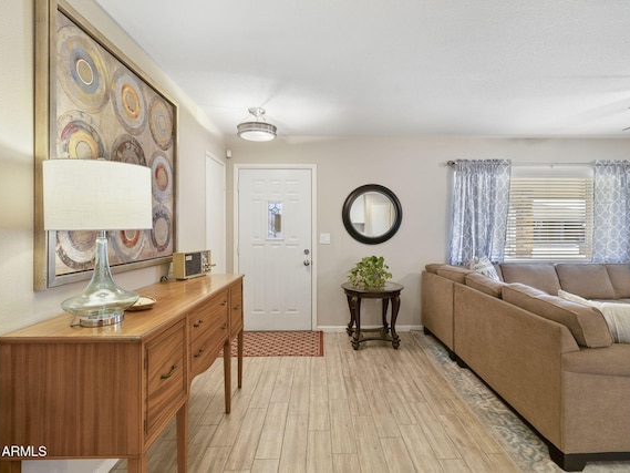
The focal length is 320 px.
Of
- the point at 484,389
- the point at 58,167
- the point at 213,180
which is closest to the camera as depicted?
the point at 58,167

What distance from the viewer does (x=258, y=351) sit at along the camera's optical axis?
3.37 metres

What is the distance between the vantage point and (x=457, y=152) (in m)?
3.97

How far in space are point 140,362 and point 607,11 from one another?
2726 mm

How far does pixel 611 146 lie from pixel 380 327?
360cm

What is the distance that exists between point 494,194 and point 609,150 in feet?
5.19

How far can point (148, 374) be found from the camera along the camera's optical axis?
1.14 meters

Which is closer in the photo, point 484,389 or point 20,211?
point 20,211

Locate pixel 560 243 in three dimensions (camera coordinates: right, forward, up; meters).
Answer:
(3.03, 3.94, -0.08)

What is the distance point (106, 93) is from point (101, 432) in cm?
155

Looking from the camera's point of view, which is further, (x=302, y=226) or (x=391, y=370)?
(x=302, y=226)

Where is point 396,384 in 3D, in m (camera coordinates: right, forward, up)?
(0.66, 2.60, -1.19)

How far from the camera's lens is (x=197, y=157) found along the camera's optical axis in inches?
119

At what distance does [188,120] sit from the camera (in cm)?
282

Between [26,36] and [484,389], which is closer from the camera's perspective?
[26,36]

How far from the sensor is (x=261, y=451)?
184 centimetres

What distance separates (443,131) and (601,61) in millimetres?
1619

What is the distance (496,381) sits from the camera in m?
2.29

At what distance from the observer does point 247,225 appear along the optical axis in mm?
4011

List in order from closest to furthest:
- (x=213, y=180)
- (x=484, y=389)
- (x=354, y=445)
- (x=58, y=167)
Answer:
(x=58, y=167) < (x=354, y=445) < (x=484, y=389) < (x=213, y=180)

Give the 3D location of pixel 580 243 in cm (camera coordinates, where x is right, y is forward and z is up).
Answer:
(327, 394, -8)

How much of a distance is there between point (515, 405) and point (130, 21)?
10.7 feet

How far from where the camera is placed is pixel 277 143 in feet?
13.1
